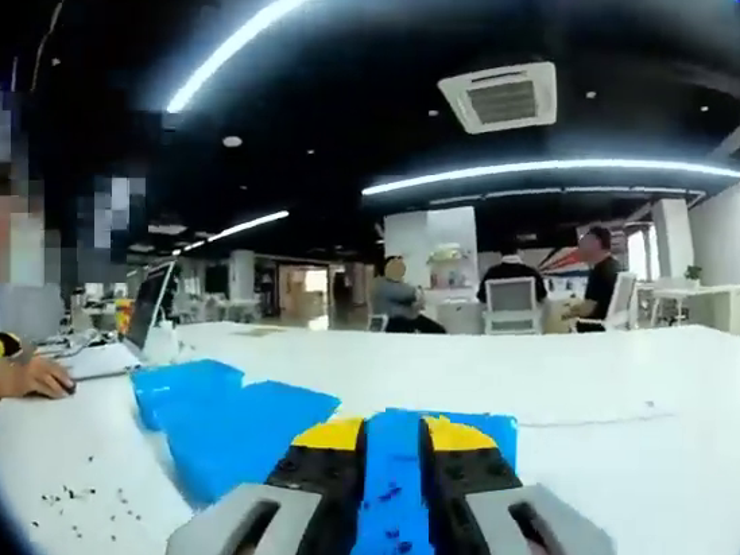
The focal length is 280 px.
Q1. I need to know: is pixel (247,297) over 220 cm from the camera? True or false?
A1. True.

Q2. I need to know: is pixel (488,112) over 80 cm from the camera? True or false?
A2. True.

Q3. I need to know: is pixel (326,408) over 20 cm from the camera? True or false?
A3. True.

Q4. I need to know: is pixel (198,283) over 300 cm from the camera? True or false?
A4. True.

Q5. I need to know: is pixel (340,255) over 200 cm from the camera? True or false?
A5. True.

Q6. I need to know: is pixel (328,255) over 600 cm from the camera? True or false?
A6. False.

